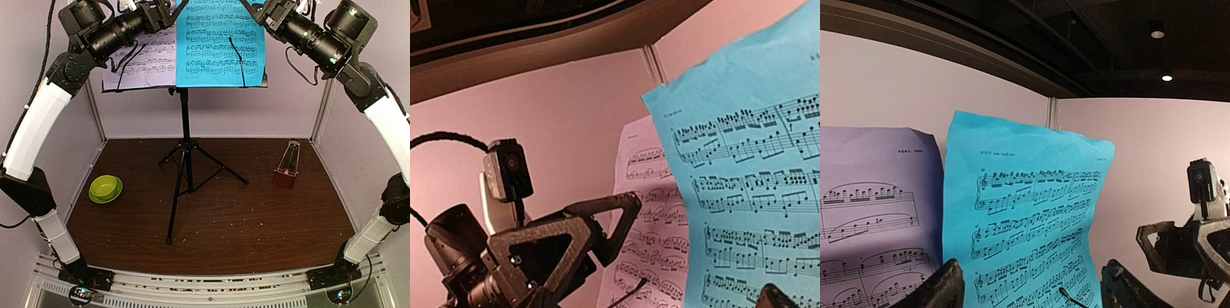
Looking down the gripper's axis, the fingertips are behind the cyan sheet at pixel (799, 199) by 88 mm.
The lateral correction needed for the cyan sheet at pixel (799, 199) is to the right.
